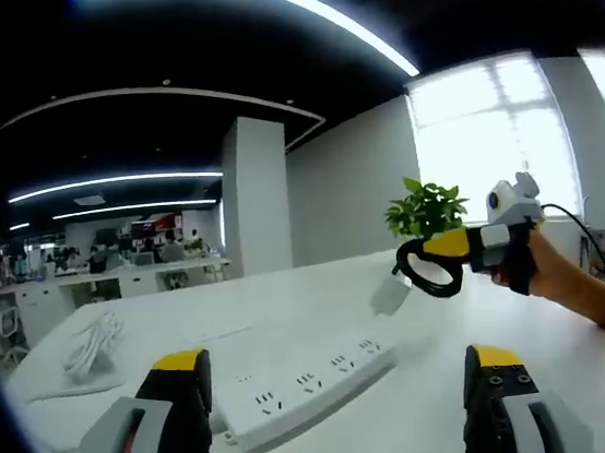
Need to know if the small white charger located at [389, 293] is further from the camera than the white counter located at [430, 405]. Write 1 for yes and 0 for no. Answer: 1
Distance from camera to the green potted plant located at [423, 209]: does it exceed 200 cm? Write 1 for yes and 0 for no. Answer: 0
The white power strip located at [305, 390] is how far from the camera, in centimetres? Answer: Roughly 16.9 cm from the viewpoint.
